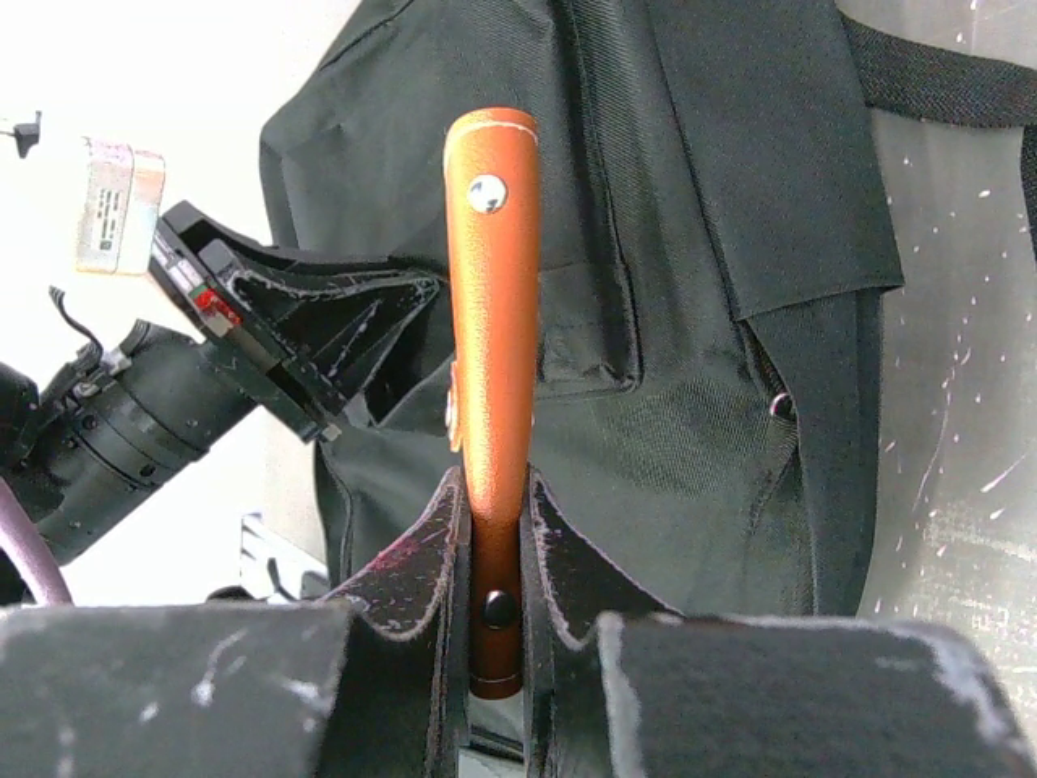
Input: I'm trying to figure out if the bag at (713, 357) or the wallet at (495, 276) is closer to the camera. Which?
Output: wallet
